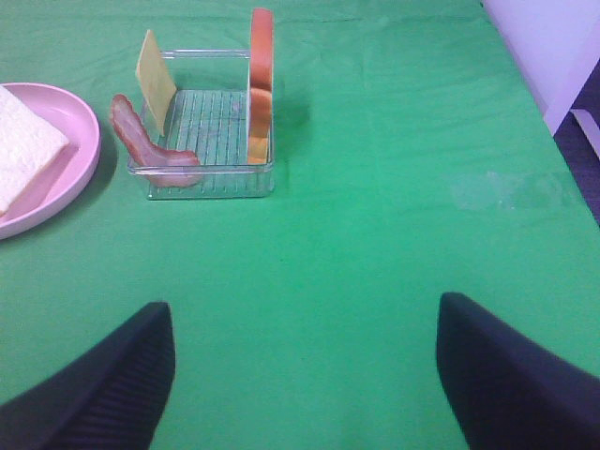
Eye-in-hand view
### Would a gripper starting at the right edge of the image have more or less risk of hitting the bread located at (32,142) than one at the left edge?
less

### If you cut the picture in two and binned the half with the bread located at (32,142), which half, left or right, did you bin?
left

